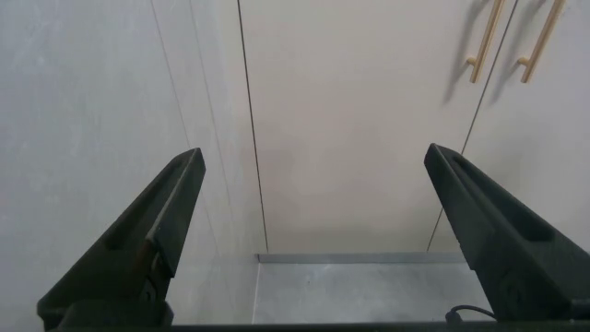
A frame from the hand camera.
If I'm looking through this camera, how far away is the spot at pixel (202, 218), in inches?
13.9

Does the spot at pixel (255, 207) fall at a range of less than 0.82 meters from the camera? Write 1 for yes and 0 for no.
1

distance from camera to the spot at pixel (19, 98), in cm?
12.5

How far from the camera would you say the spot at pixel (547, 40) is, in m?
0.404

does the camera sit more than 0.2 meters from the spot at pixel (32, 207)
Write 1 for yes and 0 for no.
0

